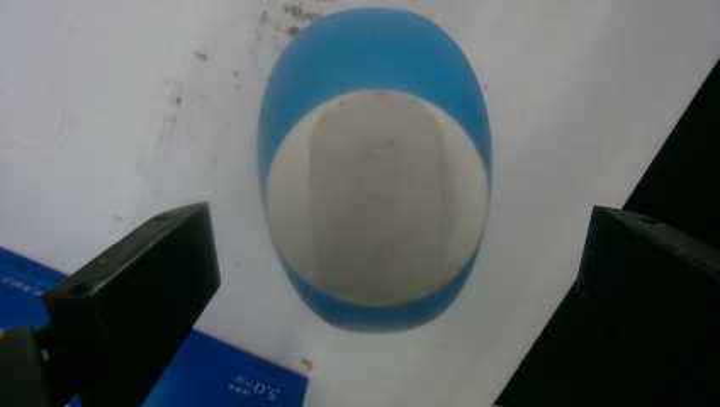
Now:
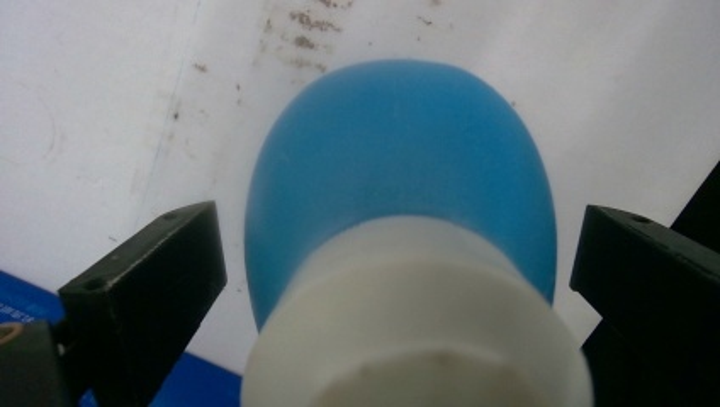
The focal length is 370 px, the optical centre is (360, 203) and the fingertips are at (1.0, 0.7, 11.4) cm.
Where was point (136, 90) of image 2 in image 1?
[142, 77]
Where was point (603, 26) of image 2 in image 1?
[564, 16]
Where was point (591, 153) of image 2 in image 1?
[557, 133]
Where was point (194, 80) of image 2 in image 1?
[196, 67]
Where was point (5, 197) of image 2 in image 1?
[15, 179]
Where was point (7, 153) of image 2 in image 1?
[18, 137]
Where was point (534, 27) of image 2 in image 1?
[502, 17]
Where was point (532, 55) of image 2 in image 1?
[501, 42]
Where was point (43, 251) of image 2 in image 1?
[50, 231]
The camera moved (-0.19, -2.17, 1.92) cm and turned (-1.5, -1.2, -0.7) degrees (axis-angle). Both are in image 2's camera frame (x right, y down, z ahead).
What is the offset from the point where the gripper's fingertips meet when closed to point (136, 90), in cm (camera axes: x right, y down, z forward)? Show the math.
Same point in image 1: (142, 77)
Lens distortion: small
With the camera's turn undone = (142, 77) rotated by (1.5, 1.2, 0.7) degrees = (152, 65)
Shift in y = 65 - 90 = -25 px
Pixels from centre = 65 - 203 = -138 px
Depth = (focal length * move down - pixels from centre * move ahead) / shift = (370 * (-2.17) - (-138) * 1.92) / (-25) = (-802.9 - (-264.96)) / (-25) = -537.94 / (-25) = 21.5 cm
Right of the camera ≈ -13.1 cm
Down from the camera ≈ -6.7 cm
From the fingertips = (right, down, depth) - fingertips = (-13.1, -6.7, 21.5) - (1.0, 0.7, 11.4) = (-14.1, -7.4, 10.1) cm
Between the fingers? no
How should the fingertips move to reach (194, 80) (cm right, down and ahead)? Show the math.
Same point in image 1: (196, 67)
Lens distortion: small
With the camera's turn undone = (196, 67) rotated by (1.5, 1.2, 0.7) degrees = (205, 55)
Shift in y = 55 - 80 = -25 px
Pixels from centre = 55 - 203 = -148 px
Depth = (focal length * move down - pixels from centre * move ahead) / shift = (370 * (-2.17) - (-148) * 1.92) / (-25) = (-802.9 - (-284.16)) / (-25) = -518.74 / (-25) = 20.7 cm
Right of the camera = (x - centre x) * depth / focal length = (194 - 360) * 20.7 / 370 = -9.3 cm
Down from the camera = (y - centre y) * depth / focal length = (80 - 203) * 20.7 / 370 = -6.9 cm
From the fingertips = (right, down, depth) - fingertips = (-9.3, -6.9, 20.7) - (1.0, 0.7, 11.4) = (-10.3, -7.6, 9.3) cm
Between the fingers? no
